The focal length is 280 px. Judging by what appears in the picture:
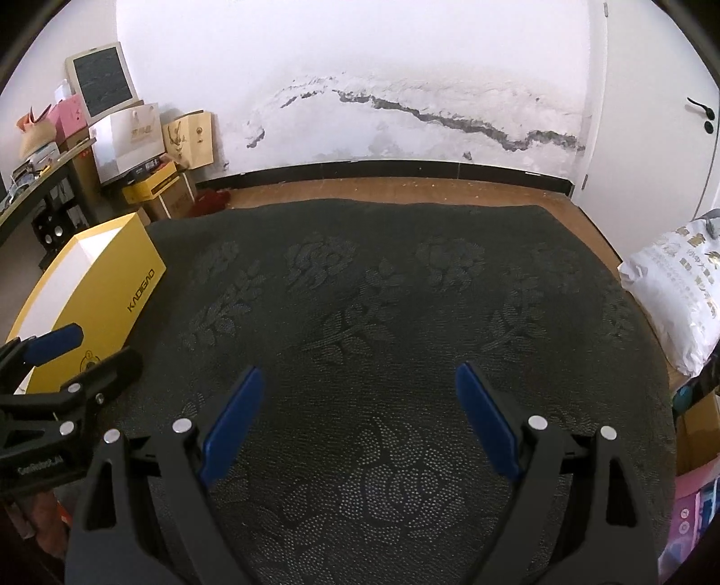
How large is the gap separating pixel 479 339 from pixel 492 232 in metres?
0.191

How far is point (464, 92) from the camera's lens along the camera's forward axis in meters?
1.083

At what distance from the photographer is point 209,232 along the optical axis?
406 mm

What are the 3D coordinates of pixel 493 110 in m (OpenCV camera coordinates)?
(0.717, -0.999, 1.121)

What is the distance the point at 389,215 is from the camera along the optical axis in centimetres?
39.4

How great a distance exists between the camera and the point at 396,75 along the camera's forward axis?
1.062 metres

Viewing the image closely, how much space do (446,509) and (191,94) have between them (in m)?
1.948

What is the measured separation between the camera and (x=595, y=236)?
42.48 inches

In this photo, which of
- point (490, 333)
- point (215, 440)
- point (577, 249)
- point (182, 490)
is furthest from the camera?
point (577, 249)

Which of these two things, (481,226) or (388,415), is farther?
(481,226)

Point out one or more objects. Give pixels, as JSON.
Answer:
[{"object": "dark shelf", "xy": [41, 198]}, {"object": "white printed bag", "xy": [675, 288]}]

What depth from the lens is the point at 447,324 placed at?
10.12 inches

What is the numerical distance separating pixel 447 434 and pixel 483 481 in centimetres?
4.9

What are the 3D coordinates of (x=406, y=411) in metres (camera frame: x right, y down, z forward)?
(0.035, 0.092, 0.203)

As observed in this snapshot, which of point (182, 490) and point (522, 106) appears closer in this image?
point (182, 490)

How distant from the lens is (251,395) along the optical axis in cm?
9.7

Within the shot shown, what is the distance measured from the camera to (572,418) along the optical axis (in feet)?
0.570

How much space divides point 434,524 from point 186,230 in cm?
54.8
